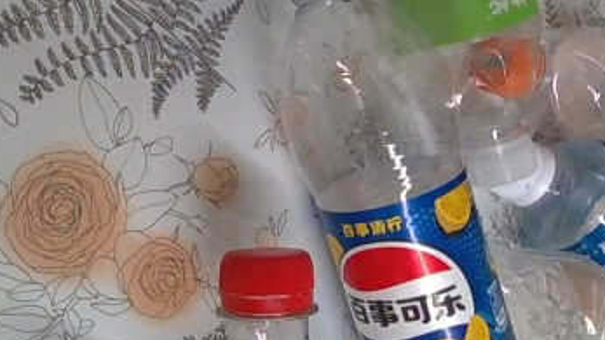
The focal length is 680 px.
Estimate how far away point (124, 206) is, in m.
0.226
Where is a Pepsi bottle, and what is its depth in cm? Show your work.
Position in the image: (363, 91)
Endpoints: (330, 247), (472, 204)
Span in the image = sqrt((472 - 330)^2 + (247 - 204)^2) = 148 px
Actual span: about 5.2 cm
Depth = focal length * actual span / span in the image = 680 * 5.2 / 148 = 23.9 cm
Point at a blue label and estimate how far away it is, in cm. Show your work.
Position in the image: (424, 297)
Endpoints: (354, 321), (496, 279)
Span in the image = sqrt((496 - 354)^2 + (321 - 279)^2) = 148 px
Actual span: about 5.2 cm
Depth = focal length * actual span / span in the image = 680 * 5.2 / 148 = 23.9 cm
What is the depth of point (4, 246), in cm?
20.3
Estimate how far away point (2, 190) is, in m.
0.204
